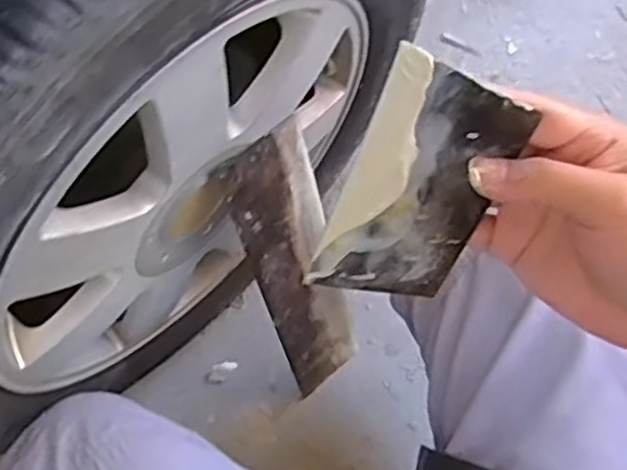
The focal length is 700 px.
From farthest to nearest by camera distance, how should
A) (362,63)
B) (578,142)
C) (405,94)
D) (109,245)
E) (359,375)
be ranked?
(359,375) → (362,63) → (109,245) → (578,142) → (405,94)

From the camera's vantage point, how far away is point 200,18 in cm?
36.7

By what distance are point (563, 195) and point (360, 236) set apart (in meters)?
0.092

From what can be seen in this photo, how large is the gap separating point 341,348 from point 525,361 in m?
0.299

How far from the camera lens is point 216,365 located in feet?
2.658

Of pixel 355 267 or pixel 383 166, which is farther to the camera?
pixel 355 267

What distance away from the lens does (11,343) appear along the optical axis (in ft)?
1.703

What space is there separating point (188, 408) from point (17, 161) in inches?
20.98

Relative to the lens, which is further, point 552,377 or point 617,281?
point 552,377

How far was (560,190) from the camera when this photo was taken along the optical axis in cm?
31.2

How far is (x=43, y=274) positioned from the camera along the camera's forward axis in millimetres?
450

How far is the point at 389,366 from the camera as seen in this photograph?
81.9 cm

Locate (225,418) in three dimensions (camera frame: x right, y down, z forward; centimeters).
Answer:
(-10.2, 21.1, 80.4)

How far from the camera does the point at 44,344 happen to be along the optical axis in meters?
0.529

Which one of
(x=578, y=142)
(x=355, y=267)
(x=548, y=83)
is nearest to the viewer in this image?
(x=578, y=142)

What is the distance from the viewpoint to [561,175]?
1.023ft

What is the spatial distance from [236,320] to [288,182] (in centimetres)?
26.6

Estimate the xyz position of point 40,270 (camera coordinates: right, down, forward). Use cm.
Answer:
(-17.8, 2.3, 44.1)

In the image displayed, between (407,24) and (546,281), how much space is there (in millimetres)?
335

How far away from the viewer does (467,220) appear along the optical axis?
0.357 m

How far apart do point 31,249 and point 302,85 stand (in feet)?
0.823

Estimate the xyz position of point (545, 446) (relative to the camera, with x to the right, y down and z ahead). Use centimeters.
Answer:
(15.5, 14.4, 50.2)

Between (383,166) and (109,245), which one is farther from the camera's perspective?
(109,245)
